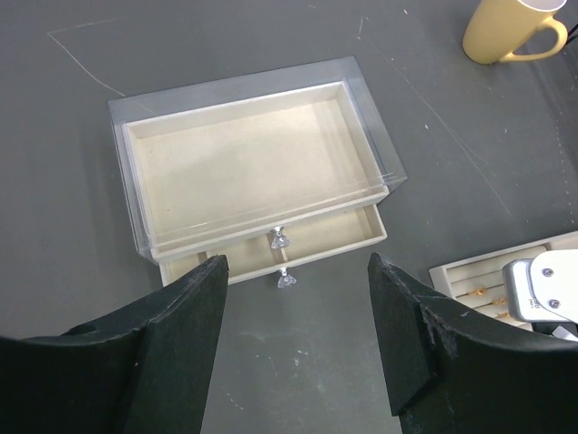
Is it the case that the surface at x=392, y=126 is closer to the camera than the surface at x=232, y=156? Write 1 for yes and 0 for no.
0

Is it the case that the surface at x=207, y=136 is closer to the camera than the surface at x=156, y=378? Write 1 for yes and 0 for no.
0

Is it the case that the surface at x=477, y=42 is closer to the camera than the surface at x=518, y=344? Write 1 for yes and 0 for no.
0

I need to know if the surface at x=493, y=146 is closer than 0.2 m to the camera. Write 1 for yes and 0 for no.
0

